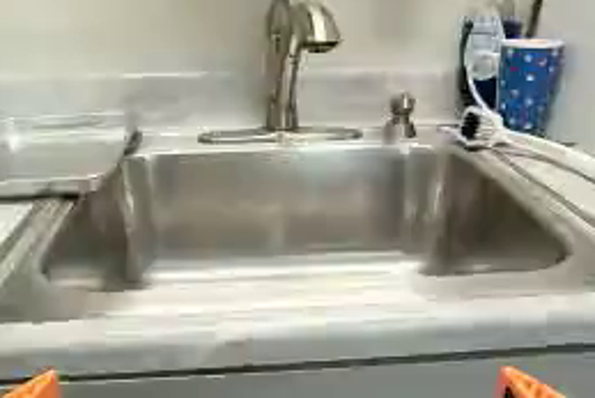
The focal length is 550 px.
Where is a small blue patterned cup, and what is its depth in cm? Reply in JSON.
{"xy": [531, 63], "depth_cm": 78.1}
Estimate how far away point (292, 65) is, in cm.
79.0
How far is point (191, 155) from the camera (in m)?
0.831
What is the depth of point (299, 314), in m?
0.448
